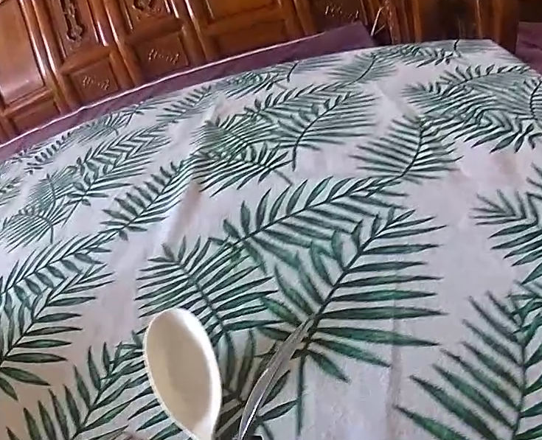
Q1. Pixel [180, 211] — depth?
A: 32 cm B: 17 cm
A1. A

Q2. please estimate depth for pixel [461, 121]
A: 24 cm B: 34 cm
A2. B

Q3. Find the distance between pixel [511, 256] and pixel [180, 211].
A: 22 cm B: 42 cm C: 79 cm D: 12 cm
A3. A

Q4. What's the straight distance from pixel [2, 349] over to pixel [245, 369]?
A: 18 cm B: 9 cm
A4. A

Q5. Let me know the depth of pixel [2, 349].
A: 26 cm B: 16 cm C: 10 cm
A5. A

